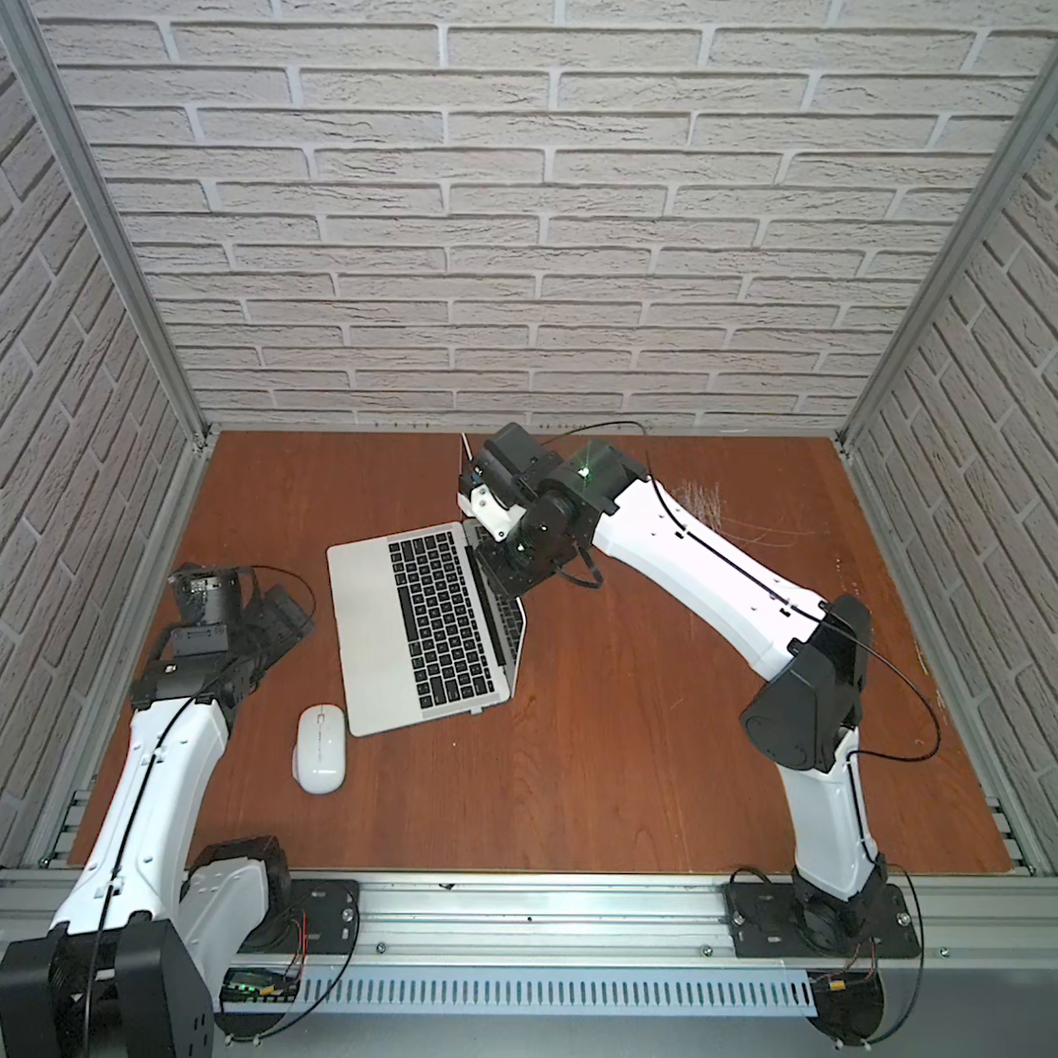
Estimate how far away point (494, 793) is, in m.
0.85
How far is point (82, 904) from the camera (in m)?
0.42
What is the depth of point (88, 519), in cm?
93.9
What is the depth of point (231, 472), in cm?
118.3
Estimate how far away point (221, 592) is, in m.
0.65
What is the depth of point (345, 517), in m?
1.11
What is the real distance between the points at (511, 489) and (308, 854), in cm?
50.6
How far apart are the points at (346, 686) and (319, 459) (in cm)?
43.4
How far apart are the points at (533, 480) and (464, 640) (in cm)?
40.2
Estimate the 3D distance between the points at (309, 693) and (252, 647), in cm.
25.2
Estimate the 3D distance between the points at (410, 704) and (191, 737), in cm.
41.0
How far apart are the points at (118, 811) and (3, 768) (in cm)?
44.4
